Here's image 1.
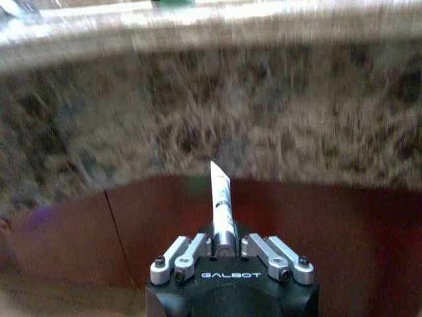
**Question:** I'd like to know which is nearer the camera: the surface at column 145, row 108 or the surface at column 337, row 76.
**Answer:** surface at column 337, row 76

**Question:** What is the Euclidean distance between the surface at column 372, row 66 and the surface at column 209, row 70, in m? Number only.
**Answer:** 0.207

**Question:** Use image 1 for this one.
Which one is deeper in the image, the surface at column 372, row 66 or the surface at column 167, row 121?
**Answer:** surface at column 167, row 121

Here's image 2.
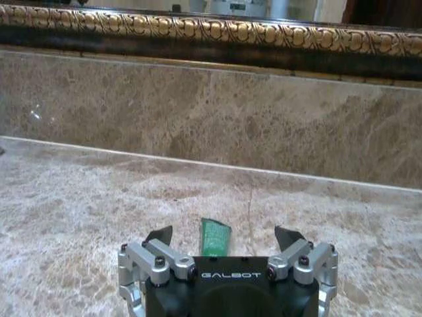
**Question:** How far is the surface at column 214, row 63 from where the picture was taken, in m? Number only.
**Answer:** 0.341

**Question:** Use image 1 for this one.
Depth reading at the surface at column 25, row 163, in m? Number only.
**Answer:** 0.334

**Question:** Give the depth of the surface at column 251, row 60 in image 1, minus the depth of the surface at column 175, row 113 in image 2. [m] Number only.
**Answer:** -0.086

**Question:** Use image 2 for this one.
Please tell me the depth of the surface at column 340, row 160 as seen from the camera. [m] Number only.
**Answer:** 0.355

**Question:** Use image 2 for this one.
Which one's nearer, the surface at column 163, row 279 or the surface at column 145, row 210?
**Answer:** surface at column 163, row 279

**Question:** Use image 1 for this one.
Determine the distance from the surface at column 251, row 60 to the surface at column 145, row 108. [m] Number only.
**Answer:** 0.167

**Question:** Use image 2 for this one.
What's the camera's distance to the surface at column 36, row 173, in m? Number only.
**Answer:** 0.327

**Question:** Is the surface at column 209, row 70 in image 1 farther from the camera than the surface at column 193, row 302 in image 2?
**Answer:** yep

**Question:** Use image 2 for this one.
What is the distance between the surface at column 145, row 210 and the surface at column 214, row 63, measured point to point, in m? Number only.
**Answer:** 0.198

